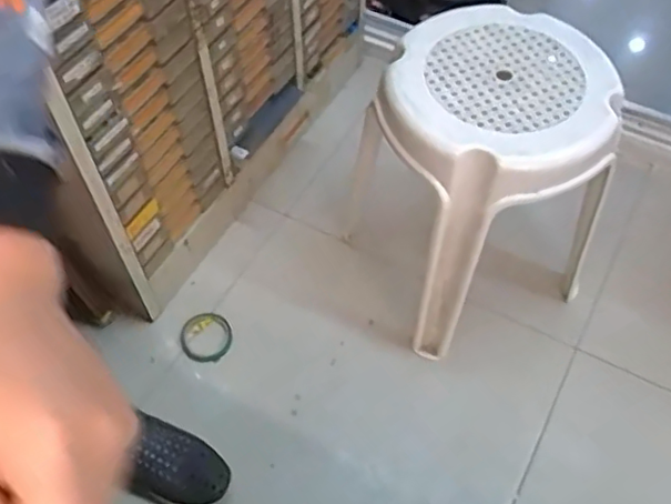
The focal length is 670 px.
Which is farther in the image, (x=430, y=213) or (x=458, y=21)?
(x=430, y=213)

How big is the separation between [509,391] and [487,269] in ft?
0.719

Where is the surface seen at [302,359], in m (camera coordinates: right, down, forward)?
(-0.057, 0.185, 1.144)

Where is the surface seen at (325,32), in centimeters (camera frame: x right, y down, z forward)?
(-1.9, -42.5, 131.0)

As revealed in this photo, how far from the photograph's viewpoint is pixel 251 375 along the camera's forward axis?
1125 mm

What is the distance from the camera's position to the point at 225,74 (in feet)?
3.458

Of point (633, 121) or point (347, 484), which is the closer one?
point (347, 484)

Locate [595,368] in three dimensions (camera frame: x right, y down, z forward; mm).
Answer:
(451, 202, 1148)

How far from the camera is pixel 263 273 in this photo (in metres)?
1.254

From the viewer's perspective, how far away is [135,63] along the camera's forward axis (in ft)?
2.896

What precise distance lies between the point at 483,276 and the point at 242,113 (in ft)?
1.678

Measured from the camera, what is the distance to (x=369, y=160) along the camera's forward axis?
1.105 meters

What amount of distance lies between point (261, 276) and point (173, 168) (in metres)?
0.286

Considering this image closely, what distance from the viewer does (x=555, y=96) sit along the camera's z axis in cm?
87.1

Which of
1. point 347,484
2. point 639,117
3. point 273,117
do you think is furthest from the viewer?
point 639,117

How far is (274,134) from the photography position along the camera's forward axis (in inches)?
47.47

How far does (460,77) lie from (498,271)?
41.7 centimetres

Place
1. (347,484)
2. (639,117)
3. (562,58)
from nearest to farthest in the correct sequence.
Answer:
(562,58) → (347,484) → (639,117)

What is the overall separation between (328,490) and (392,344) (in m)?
0.271

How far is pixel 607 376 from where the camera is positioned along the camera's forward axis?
45.15 inches

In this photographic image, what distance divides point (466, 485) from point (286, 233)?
1.888ft

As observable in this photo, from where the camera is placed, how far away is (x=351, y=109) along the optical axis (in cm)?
152.6

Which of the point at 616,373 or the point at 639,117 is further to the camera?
the point at 639,117
